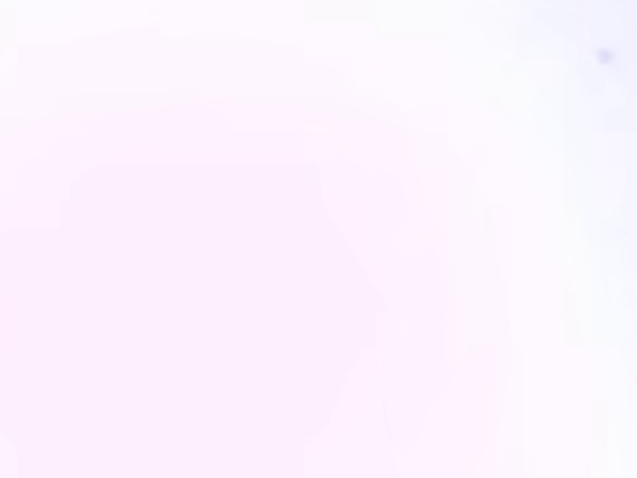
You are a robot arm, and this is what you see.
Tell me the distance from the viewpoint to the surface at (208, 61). 34.0 cm
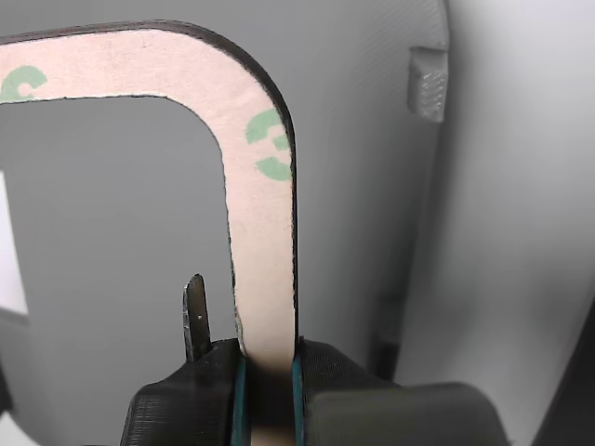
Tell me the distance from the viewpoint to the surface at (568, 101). 20.0 cm
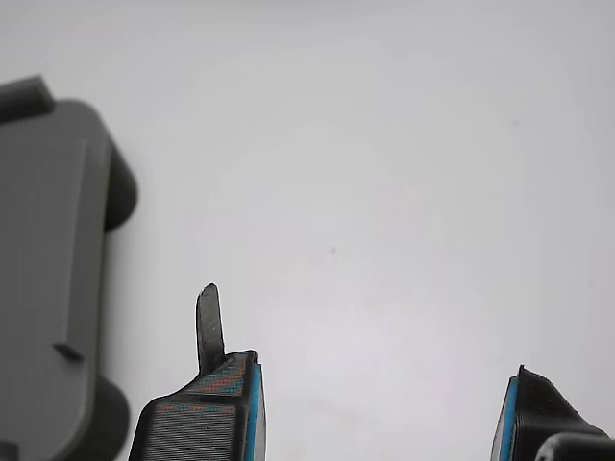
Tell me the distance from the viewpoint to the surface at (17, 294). 25.5 cm
